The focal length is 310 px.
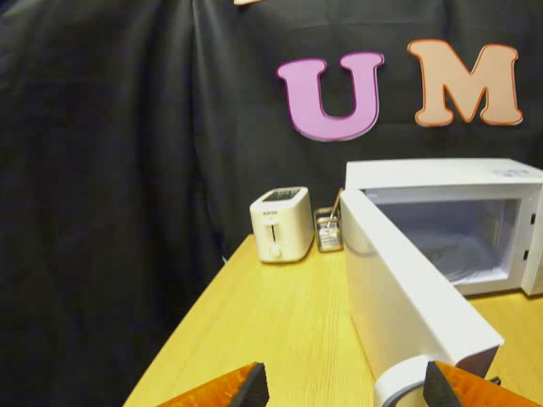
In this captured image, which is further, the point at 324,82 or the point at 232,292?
the point at 324,82

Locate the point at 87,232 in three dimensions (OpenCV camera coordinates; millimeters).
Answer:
(-402, 53, 564)

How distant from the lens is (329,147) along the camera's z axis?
2.752 ft

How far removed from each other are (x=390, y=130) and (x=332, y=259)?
1.407 feet

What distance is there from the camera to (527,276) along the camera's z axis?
36.4cm

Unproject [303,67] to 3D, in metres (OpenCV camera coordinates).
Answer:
(0.069, -0.448, 0.797)

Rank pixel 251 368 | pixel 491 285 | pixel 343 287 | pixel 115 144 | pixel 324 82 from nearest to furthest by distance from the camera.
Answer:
pixel 251 368 < pixel 491 285 < pixel 343 287 < pixel 115 144 < pixel 324 82

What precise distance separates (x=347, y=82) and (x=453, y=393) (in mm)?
849

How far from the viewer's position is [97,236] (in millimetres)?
588

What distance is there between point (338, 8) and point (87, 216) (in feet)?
2.906

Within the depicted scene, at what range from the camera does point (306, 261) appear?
678mm

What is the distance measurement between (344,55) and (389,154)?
35.2 centimetres

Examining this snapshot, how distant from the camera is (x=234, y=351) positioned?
1.366ft

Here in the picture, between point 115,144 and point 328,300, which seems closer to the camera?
point 328,300

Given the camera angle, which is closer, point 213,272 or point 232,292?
point 232,292

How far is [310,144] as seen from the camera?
85.5 centimetres

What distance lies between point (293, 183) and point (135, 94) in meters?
0.545

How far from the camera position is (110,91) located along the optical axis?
0.623 m

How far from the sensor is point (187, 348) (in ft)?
1.439

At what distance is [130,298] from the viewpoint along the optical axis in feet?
2.109

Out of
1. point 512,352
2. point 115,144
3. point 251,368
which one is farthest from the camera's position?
point 115,144

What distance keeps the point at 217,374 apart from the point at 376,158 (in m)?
0.709

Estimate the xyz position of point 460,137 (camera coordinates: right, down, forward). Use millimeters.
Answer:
(507, -227, 709)
